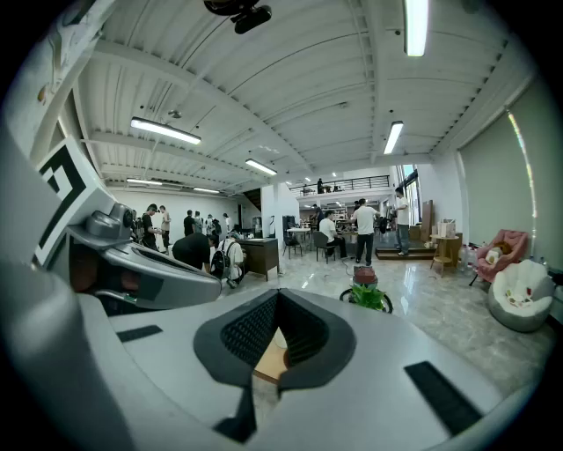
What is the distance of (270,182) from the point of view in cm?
509.7

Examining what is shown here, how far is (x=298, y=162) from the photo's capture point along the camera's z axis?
364.5cm

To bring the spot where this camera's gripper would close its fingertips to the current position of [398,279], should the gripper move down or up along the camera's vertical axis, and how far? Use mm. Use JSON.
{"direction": "down", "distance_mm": 928}

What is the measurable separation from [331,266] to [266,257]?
1.586m

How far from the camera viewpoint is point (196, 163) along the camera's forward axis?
334.7 centimetres

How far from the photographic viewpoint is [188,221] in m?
4.047

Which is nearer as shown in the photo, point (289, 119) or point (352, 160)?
point (289, 119)

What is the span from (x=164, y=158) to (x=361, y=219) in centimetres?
514.2

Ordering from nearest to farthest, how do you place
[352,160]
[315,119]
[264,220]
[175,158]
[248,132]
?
1. [315,119]
2. [248,132]
3. [175,158]
4. [352,160]
5. [264,220]

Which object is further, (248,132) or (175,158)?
(175,158)

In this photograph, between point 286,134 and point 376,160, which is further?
point 376,160

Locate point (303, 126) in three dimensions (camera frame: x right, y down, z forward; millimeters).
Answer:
(442, -1883, 2194)

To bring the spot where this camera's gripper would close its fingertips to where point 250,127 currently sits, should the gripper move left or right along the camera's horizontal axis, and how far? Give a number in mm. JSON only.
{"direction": "left", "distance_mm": 550}

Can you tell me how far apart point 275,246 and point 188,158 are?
2937 mm

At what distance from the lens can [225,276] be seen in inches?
79.23

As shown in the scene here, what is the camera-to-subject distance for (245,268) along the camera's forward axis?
96.22 inches

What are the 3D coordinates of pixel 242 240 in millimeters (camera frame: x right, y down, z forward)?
(-761, 325, 2637)

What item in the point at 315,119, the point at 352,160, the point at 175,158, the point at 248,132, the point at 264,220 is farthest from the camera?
the point at 264,220

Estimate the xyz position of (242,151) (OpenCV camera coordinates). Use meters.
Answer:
(-0.943, -1.833, 3.045)

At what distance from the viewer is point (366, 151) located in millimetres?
2782

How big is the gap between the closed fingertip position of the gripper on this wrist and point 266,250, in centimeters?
232.5

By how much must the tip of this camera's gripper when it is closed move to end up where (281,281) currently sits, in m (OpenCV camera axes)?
(0.028, 0.990, 2.243)

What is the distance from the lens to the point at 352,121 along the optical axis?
75.80 inches

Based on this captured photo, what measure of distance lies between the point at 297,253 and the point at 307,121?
3677 mm

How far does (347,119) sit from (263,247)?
9.257ft

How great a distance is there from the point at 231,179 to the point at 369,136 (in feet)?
15.325

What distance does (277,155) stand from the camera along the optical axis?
131.95 inches
